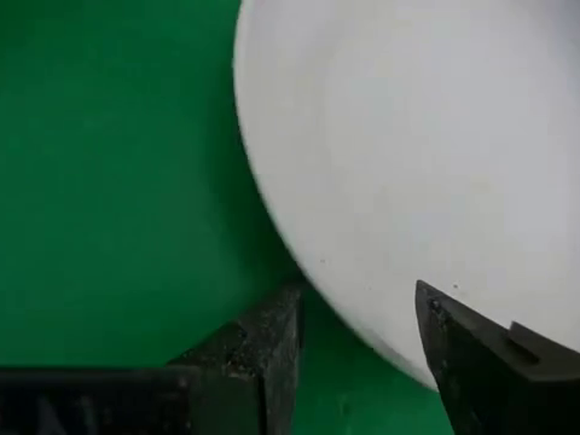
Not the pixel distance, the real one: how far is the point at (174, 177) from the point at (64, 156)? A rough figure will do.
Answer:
around 0.03 m
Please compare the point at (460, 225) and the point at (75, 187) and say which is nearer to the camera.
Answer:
the point at (75, 187)
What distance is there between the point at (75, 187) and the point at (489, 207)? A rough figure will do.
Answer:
around 0.14 m
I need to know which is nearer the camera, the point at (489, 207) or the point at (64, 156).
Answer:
the point at (64, 156)
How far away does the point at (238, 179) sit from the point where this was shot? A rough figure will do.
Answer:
around 0.12 m
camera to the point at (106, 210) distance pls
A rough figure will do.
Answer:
around 0.11 m
